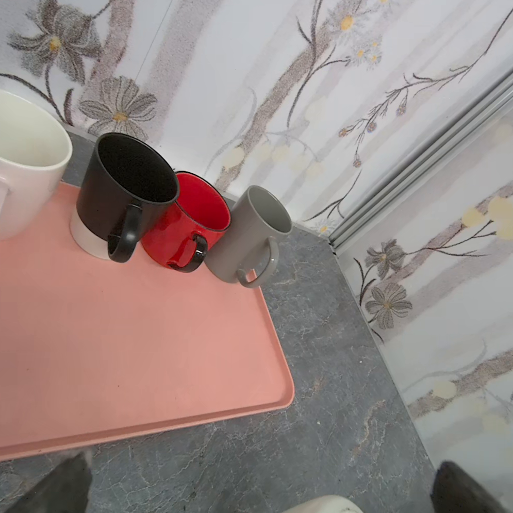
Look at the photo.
Operator: Tapping the white mug at (5, 145) on its right side as the camera sees it: will that move the white mug at (5, 145) away from the grey mug at (246, 241)?
[1] no
[2] yes
Robot: [2]
Operator: To line the red mug at (181, 254) up vertically with the white mug at (5, 145) in the picture, must the red mug at (181, 254) slide to the right?
[1] no
[2] yes
Robot: [1]
Operator: If the white mug at (5, 145) and the grey mug at (246, 241) were lined up directly in front of the lens without changing how far each is from it, which would stay fully visible, the grey mug at (246, 241) or the white mug at (5, 145)?
[1] the white mug
[2] the grey mug
Robot: [1]
Operator: Suppose the robot picks up the black mug at (147, 183), then the grey mug at (246, 241). Which way does its hand move between the picks, left or right?
[1] right
[2] left
Robot: [1]
Operator: If this photo were flipped left to right, which half would the black mug at (147, 183) appear in, left or right?
[1] left
[2] right
Robot: [2]
